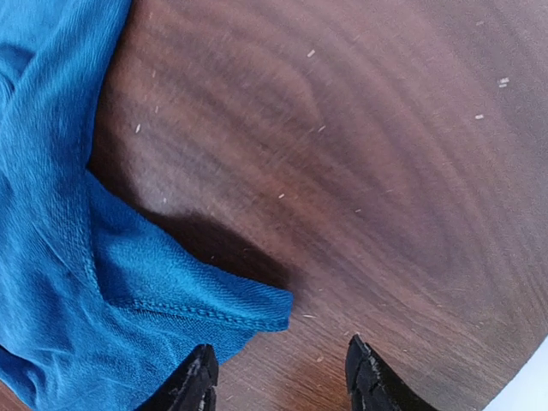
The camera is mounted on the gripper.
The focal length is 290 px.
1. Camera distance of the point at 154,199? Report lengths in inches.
Approximately 5.3 in.
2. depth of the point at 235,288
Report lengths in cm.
12.3 cm or so.
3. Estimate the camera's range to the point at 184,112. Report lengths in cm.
Somewhere near 12.8 cm.
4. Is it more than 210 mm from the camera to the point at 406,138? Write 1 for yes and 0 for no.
0
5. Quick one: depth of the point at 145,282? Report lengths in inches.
Roughly 4.9 in.
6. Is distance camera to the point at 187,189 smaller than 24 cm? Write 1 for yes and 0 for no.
1
